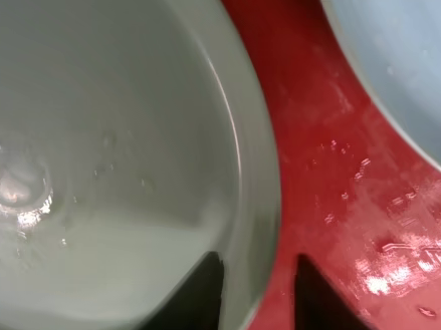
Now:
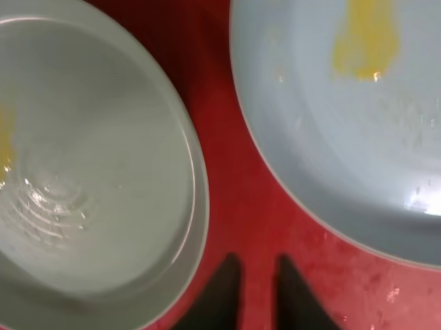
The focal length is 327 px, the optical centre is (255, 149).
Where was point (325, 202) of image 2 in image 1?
[435, 135]
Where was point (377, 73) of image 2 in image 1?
out of view
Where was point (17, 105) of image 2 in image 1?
out of view
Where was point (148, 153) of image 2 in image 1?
[115, 75]
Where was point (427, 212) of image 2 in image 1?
out of view
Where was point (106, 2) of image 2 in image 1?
out of view
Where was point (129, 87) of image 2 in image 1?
out of view
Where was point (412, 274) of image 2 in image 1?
out of view
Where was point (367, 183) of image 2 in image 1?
out of view
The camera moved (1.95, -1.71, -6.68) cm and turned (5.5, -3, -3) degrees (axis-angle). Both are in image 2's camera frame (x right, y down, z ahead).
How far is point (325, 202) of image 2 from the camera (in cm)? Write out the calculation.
In image 1: (435, 135)
Lens distortion: small
With the camera's turn undone = (435, 135) rotated by (-5.5, 3, 3) degrees = (458, 177)
Shift in x = 458 − 325 = 133 px
Pixels from centre = 458 − 255 = 203 px
Depth = (focal length × move right − pixels from centre × move ahead) / shift = (327 × 1.95 − 203 × (-6.68)) / 133 = (637.65 − (-1356.04)) / 133 = 1993.69 / 133 = 15.0 cm
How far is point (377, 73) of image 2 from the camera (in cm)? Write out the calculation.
In image 1: out of view, so can't triangulate
Estimated depth ≈ 13.7 cm
